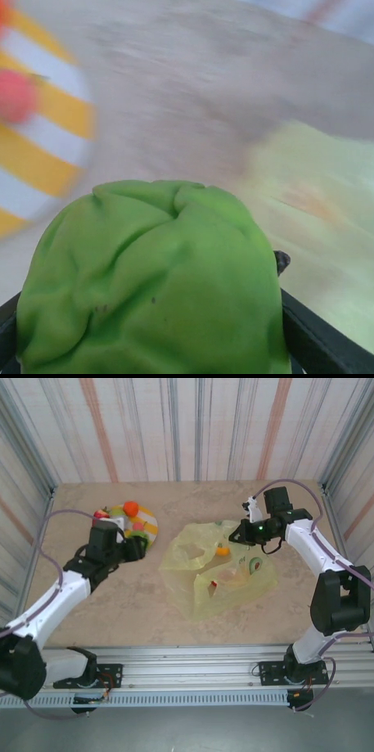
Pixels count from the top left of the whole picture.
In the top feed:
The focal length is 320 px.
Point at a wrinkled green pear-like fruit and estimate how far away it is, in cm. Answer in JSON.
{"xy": [150, 286], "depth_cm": 7.0}
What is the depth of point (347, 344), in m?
0.065
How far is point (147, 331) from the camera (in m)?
0.067
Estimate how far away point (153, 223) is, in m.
0.081
